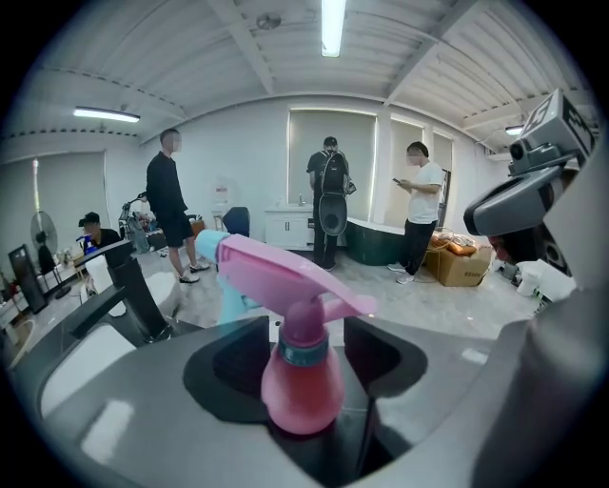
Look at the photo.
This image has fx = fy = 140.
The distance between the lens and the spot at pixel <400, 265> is 1.89 m.
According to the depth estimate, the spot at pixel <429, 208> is 1.23 m from the camera.
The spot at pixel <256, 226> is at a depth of 2.60 m.
